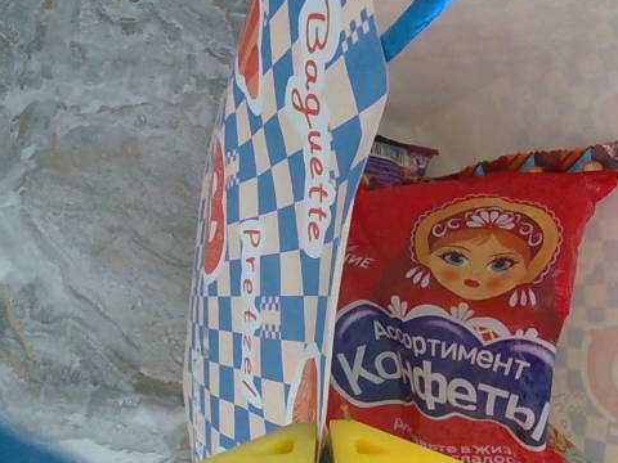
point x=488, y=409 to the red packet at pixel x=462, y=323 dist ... 3.9 cm
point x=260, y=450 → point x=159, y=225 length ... 28.0 cm
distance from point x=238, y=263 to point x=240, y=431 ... 5.1 cm
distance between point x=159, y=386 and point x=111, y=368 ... 3.2 cm
